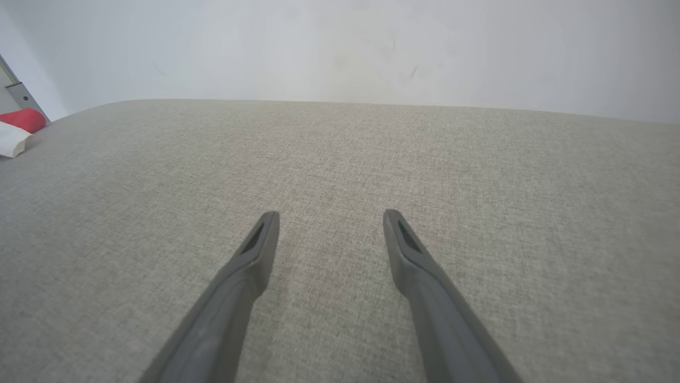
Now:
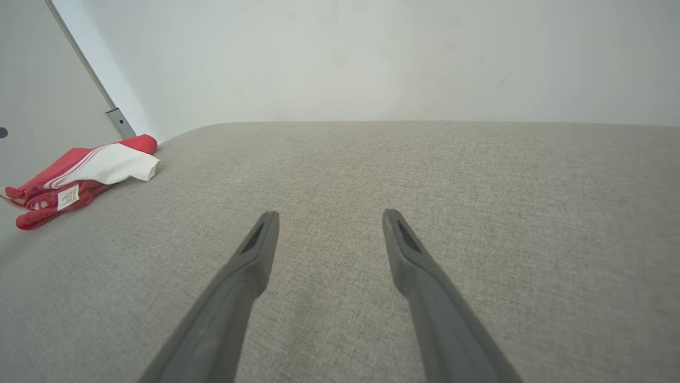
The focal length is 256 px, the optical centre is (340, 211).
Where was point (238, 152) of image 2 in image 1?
[121, 125]
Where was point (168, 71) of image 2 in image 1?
[76, 39]
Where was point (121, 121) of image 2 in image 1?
[25, 98]
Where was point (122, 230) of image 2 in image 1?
out of view
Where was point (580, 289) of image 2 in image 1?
[387, 254]
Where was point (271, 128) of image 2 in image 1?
[171, 103]
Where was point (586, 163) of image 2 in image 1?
[448, 138]
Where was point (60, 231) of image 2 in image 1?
out of view
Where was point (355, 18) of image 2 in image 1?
out of view
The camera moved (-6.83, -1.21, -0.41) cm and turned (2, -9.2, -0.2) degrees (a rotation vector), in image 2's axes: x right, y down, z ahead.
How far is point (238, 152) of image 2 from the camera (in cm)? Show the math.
Same point in image 1: (121, 125)
Lens distortion: too large to triangulate
Depth: about 31.9 cm
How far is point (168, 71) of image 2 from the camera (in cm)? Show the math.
Same point in image 1: (76, 39)
Lens distortion: too large to triangulate
Depth: about 75.5 cm
